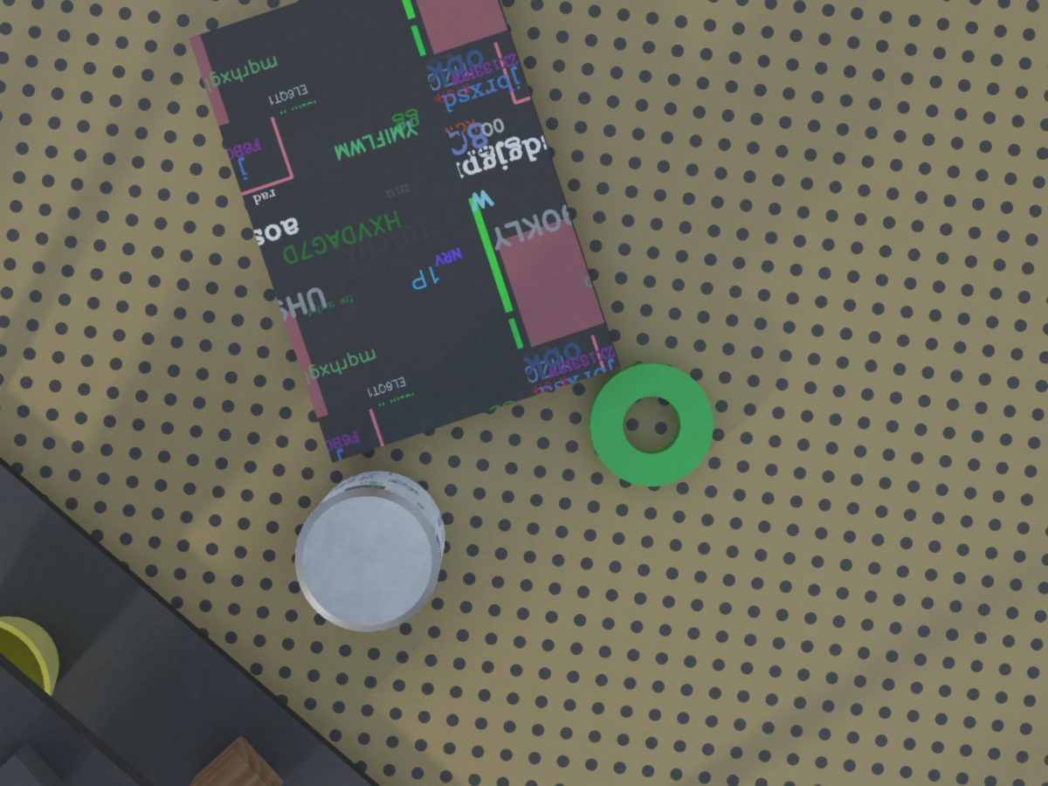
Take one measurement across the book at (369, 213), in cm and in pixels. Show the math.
True size: about 16.5 cm
Endpoints: (260, 250), (549, 154)
Size in pixels = sqrt((549 - 260)^2 + (250 - 154)^2) = 305 px
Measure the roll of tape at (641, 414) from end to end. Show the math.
True size: about 6.9 cm
Endpoints: (607, 380), (695, 468)
Size in pixels = sqrt((695 - 607)^2 + (468 - 380)^2) = 124 px
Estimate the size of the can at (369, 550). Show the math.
True size: about 7.3 cm
Endpoints: (299, 536), (440, 565)
Size in pixels = sqrt((440 - 299)^2 + (565 - 536)^2) = 144 px
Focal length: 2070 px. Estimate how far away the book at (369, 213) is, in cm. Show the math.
Distance from the camera = focal length * true size / size in pixels = 2070 * 16.5 / 305 = 112.0 cm
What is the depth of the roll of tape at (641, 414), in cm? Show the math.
Distance from the camera = focal length * true size / size in pixels = 2070 * 6.9 / 124 = 115.2 cm
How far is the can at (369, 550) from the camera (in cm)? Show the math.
Distance from the camera = focal length * true size / size in pixels = 2070 * 7.3 / 144 = 104.9 cm
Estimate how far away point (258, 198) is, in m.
1.121
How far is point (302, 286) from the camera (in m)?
1.123
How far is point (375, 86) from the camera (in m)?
1.119
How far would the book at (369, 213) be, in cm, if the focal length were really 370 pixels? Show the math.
Distance from the camera = focal length * true size / size in pixels = 370 * 16.5 / 305 = 20.0 cm
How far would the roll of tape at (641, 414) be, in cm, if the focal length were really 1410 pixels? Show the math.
Distance from the camera = focal length * true size / size in pixels = 1410 * 6.9 / 124 = 78.5 cm
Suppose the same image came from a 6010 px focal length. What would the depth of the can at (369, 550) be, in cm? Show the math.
Distance from the camera = focal length * true size / size in pixels = 6010 * 7.3 / 144 = 304.7 cm
